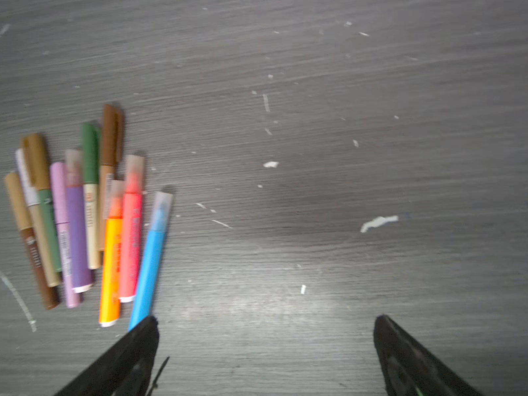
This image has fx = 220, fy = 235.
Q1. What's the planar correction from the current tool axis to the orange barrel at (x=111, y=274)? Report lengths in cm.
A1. left by 15.6, down by 6.8

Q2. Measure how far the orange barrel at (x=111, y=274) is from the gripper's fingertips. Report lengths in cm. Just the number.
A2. 19.6

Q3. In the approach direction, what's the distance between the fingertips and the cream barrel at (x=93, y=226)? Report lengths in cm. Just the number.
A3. 12.2

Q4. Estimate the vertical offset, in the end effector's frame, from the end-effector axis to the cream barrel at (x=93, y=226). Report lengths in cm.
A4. down by 3.3

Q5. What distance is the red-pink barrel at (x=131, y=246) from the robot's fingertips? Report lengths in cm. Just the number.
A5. 18.0

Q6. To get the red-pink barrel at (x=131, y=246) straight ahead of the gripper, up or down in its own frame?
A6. down

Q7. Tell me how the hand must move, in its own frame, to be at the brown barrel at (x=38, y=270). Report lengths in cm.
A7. left by 24.0, down by 7.3, forward by 10.7

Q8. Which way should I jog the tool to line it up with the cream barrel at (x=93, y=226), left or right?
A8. left

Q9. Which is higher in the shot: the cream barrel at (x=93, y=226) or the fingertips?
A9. the cream barrel at (x=93, y=226)

